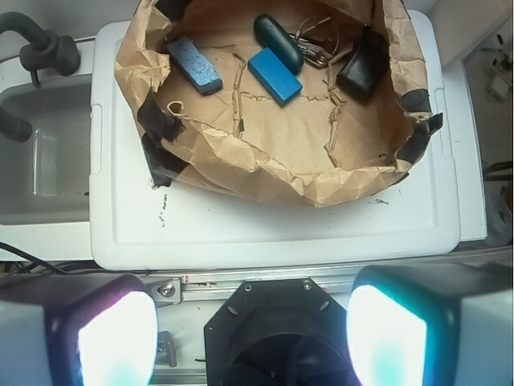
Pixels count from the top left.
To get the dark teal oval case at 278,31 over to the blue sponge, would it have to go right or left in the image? Left
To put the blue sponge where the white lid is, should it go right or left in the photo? Right
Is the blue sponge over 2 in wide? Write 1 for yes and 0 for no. 0
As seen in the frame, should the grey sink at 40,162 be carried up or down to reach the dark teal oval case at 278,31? Up
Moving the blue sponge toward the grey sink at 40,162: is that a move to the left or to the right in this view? Left
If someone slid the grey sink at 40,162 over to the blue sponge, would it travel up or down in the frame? Up
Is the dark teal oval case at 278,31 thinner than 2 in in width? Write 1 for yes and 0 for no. 1
